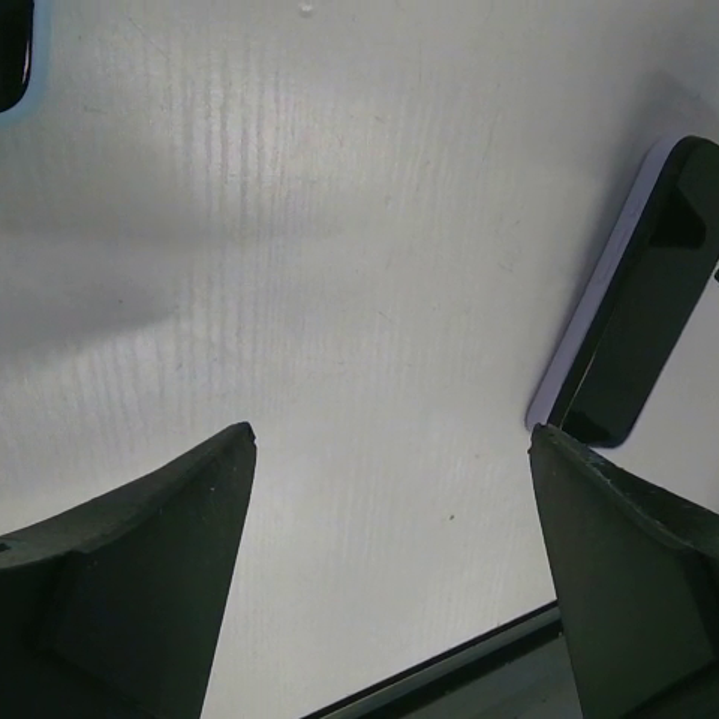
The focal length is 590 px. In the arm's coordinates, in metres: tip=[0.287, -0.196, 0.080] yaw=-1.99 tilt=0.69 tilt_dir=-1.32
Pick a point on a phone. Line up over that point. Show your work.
Phone: at (691, 190)
Spot straight below the gripper: (289, 347)
Offset right in the image ≈ 0.174 m
Offset up in the image ≈ 0.037 m
Image right, in the arm's axes = (cos(yaw), sin(yaw)) = (cos(-1.99), sin(-1.99)) = (-0.407, -0.913)
Image up, in the arm's axes = (-sin(yaw), cos(yaw)) = (0.913, -0.407)
Move = offset right * image right + offset up * image up = 0.174 * (-0.407, -0.913) + 0.037 * (0.913, -0.407) = (-0.037, -0.174) m
New position = tip + move = (0.287, -0.196) + (-0.037, -0.174) = (0.250, -0.370) m
Distance to move = sqrt((-0.037)^2 + (-0.174)^2) = 0.178 m
Lined up to begin with (within 0.02 m)? 0.178 >= 0.02, so no
